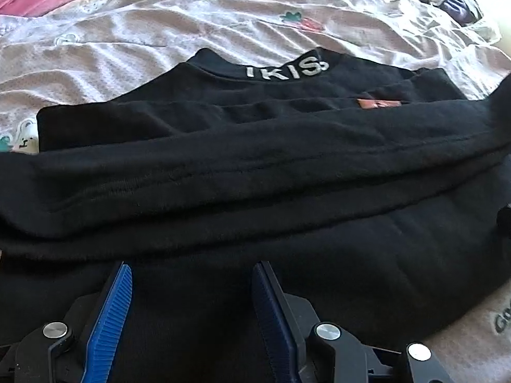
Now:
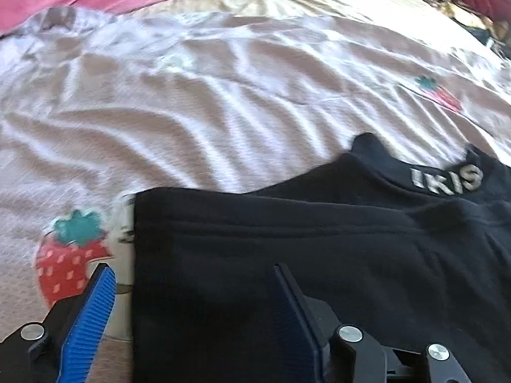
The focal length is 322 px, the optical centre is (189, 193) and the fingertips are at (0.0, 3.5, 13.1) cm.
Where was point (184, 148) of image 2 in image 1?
[67, 87]
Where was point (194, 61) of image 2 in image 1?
[83, 35]
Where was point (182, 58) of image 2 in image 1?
[74, 35]
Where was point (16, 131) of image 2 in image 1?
out of view
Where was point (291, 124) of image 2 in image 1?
[150, 60]
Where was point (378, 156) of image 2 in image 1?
[212, 62]
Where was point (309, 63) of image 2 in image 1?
[173, 17]
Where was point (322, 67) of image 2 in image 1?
[184, 18]
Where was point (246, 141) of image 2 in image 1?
[113, 75]
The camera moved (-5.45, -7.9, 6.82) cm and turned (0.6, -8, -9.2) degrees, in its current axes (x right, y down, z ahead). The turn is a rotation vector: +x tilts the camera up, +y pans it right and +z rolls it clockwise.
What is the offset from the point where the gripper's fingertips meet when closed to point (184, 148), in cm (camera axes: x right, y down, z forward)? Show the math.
Match in image 1: (67, 87)
Lens distortion: too large to triangulate
Depth ≈ 21.9 cm
Right of the camera = (x − centre x) × depth ÷ focal length = (184 − 189) × 21.9 ÷ 322 = -0.3 cm
Down from the camera = (y − centre y) × depth ÷ focal length = (148 − 193) × 21.9 ÷ 322 = -3.1 cm
From the fingertips = (right, down, depth) − fingertips = (-0.3, -3.1, 21.9) − (0.0, 3.5, 13.1) = (-0.3, -6.6, 8.8) cm
Between the fingers? no
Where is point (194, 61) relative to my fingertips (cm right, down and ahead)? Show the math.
Match in image 1: (83, 35)
Lens distortion: too large to triangulate
Depth ≈ 30.2 cm
Right of the camera ≈ 0.5 cm
Down from the camera ≈ -13.2 cm
From the fingertips = (right, down, depth) − fingertips = (0.5, -13.2, 30.2) − (0.0, 3.5, 13.1) = (0.5, -16.7, 17.1) cm
Between the fingers? no
